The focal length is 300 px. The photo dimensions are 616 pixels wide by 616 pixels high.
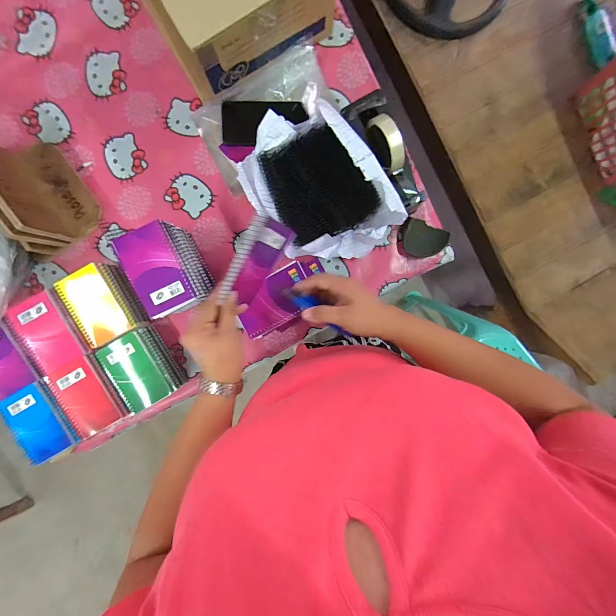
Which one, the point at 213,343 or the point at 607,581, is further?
the point at 213,343

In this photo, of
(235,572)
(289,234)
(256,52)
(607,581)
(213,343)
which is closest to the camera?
(607,581)

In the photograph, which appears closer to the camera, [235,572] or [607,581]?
[607,581]

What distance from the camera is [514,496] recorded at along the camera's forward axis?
0.171 meters

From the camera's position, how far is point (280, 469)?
0.217 metres

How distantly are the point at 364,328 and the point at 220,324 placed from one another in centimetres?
18.4

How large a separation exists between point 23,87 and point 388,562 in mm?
877

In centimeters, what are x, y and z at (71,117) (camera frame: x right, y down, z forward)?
(-44.3, -35.8, 55.4)

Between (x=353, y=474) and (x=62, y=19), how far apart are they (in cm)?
87.5

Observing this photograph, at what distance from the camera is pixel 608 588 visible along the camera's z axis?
133 mm

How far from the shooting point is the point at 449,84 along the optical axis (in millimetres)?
874

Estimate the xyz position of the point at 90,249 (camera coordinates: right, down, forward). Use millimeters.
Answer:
(-417, -113, 566)

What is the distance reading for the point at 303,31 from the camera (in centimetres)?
51.2

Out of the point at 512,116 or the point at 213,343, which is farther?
the point at 512,116

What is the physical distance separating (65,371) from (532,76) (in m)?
1.368

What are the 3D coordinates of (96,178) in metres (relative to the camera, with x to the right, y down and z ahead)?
(-0.403, -0.247, 0.563)

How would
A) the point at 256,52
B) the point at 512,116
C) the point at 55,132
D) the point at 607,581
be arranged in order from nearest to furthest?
the point at 607,581 → the point at 256,52 → the point at 55,132 → the point at 512,116

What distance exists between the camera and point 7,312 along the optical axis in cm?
50.5

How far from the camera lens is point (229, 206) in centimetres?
57.8

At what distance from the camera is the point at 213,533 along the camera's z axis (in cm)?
20.0

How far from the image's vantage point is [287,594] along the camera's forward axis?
0.162 meters

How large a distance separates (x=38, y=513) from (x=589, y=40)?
8.510 feet

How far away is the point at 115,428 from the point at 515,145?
4.214ft
